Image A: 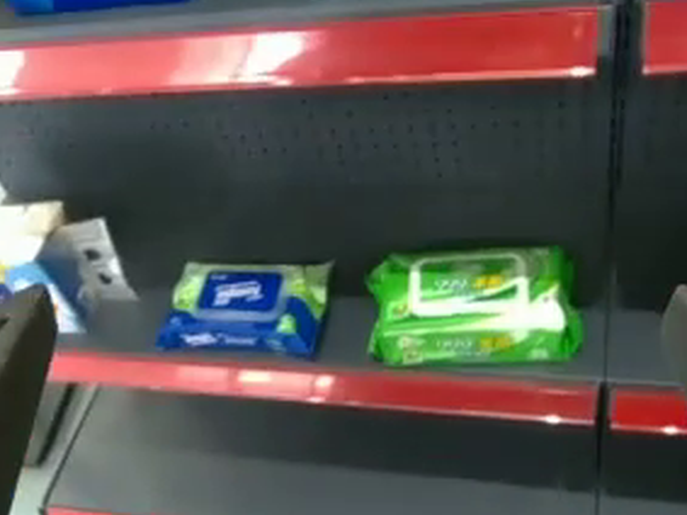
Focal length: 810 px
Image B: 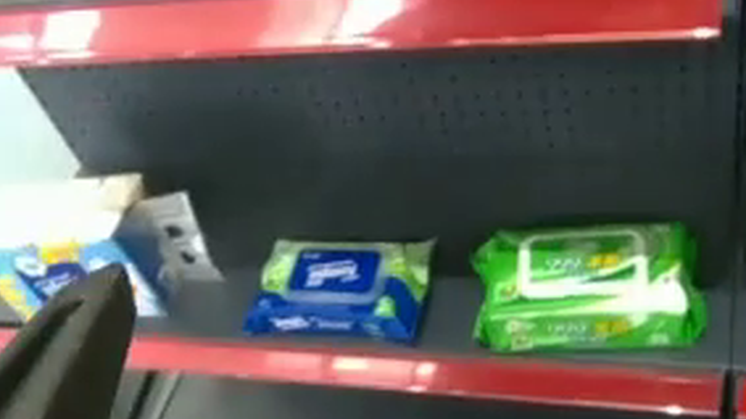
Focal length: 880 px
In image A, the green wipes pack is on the right.
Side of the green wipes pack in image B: right.
